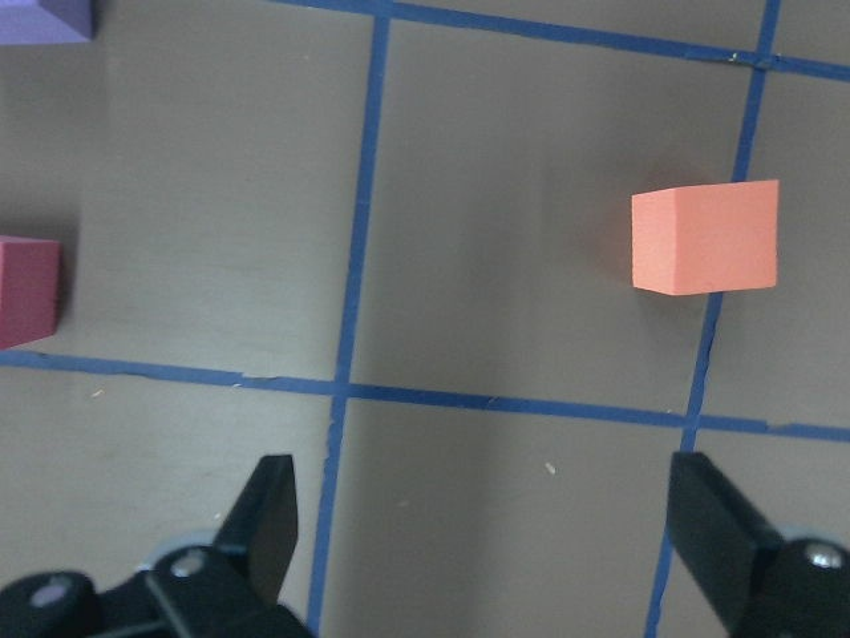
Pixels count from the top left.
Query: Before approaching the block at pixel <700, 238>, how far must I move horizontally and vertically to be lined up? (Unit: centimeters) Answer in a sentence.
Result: To line the gripper up with the block at pixel <700, 238>, it should move 13.2 centimeters right and 4.2 centimeters up.
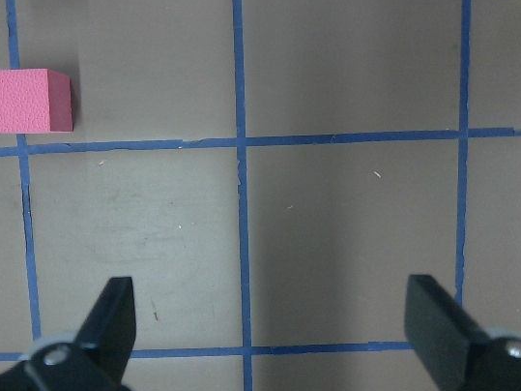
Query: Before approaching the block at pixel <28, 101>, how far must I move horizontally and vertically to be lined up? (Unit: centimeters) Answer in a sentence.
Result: To line the gripper up with the block at pixel <28, 101>, it should move 21.5 centimeters left and 5.1 centimeters up.
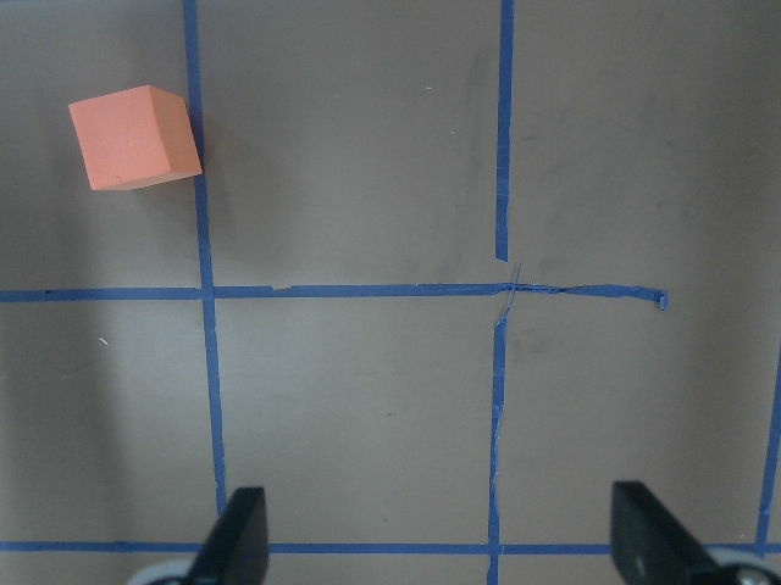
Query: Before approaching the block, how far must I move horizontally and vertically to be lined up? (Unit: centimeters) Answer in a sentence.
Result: To line the gripper up with the block, it should move 19.2 centimeters left and 14.4 centimeters up.
